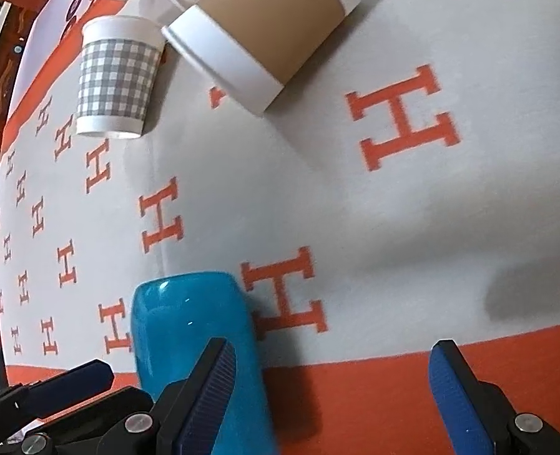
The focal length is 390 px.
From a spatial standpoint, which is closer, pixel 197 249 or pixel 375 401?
pixel 375 401

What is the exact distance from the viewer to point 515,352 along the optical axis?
12.9cm

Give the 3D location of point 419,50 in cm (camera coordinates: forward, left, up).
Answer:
(16.5, -6.5, 8.8)

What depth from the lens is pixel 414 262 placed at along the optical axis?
16.0cm

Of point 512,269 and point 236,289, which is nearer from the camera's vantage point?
point 512,269

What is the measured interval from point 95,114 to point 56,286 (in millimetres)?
221

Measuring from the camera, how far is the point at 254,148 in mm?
217

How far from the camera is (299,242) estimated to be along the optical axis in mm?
194

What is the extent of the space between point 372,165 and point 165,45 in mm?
217

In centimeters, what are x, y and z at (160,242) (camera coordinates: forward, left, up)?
(26.0, 8.4, -1.0)

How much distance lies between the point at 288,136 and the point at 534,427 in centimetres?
17.7

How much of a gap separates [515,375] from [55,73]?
60.7 cm

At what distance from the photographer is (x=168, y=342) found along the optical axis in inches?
6.88

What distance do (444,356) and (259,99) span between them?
14.0 cm

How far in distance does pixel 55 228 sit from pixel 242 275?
287 millimetres

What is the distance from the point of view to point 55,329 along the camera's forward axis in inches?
14.52

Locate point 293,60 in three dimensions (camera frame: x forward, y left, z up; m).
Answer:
(0.174, -0.005, 0.081)

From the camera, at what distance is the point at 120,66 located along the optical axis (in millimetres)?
240

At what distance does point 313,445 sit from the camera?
0.587 ft

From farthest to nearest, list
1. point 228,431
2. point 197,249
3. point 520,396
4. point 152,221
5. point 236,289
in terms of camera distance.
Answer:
point 152,221
point 197,249
point 236,289
point 228,431
point 520,396

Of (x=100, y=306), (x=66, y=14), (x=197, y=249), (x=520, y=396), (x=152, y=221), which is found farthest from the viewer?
(x=66, y=14)

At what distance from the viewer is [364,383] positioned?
0.167 metres
